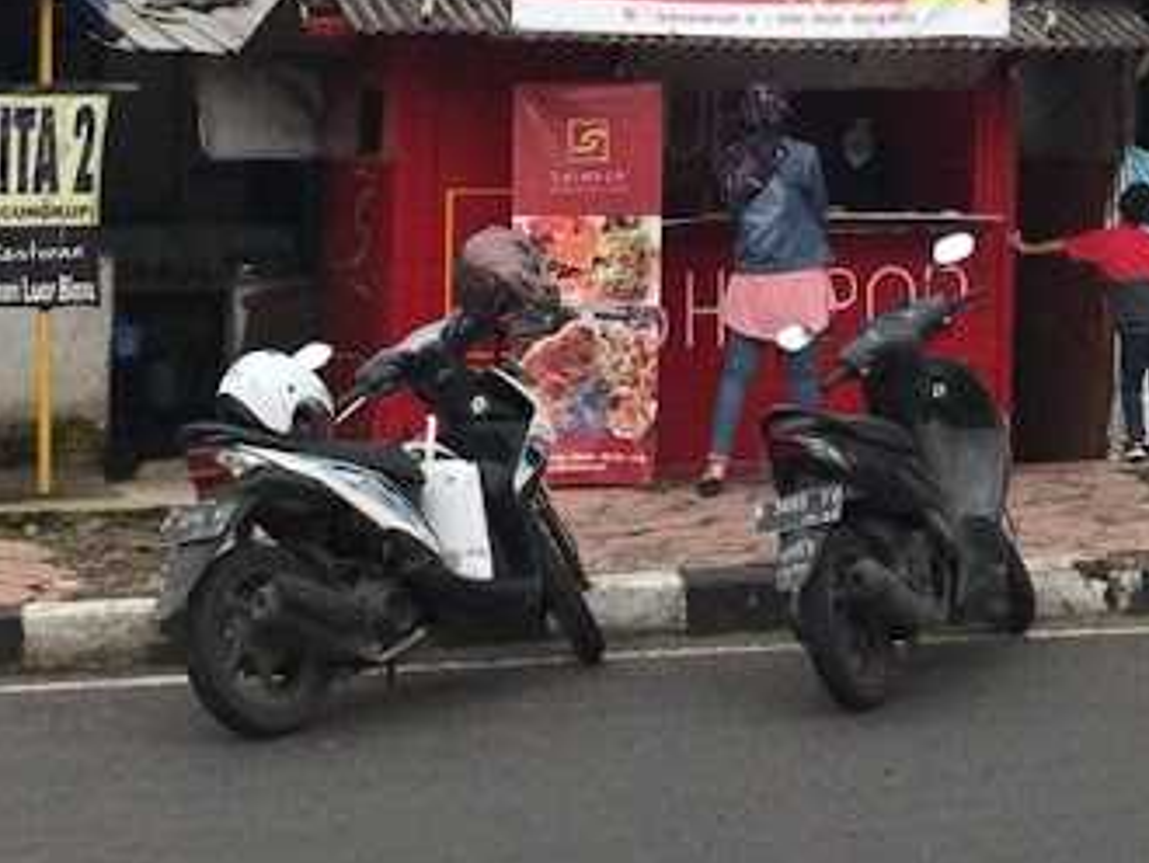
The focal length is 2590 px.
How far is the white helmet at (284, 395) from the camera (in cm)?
755.5
